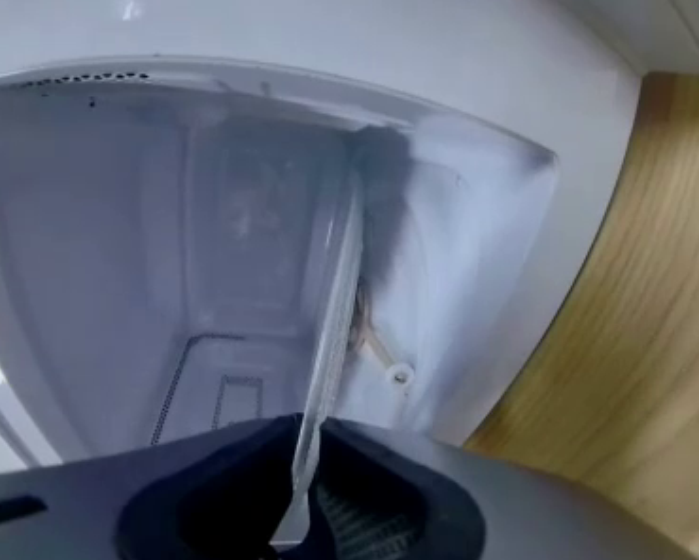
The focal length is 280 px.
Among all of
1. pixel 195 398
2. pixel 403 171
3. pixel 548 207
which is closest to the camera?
pixel 548 207

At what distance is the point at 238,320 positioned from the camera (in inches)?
14.23

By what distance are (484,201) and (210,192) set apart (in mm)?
268

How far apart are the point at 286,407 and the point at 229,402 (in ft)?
0.225

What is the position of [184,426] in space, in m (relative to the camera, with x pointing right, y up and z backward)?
(-0.164, -0.150, -0.239)

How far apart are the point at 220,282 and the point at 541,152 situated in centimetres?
34.1

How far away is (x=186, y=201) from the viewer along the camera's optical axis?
0.871 ft

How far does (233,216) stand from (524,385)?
0.973ft

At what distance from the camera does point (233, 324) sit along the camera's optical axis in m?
0.362

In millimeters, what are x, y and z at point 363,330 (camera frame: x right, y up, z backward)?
(11, -38, -214)

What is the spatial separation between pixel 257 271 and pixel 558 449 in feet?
1.060

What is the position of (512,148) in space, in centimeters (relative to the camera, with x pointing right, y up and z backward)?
(4.7, 3.7, -7.3)

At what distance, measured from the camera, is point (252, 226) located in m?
0.304

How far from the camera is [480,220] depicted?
0.100 metres

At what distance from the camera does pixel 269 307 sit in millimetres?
364

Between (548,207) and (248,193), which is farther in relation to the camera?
(248,193)

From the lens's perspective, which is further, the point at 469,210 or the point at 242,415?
the point at 242,415

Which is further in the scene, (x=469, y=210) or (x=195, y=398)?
(x=195, y=398)

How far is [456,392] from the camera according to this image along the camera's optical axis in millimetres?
102

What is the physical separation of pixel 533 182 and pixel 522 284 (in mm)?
30

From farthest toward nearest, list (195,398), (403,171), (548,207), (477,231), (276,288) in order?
(276,288) > (195,398) > (403,171) > (477,231) > (548,207)

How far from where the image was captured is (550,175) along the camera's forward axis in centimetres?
6.8

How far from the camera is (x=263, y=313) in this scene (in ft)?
1.200
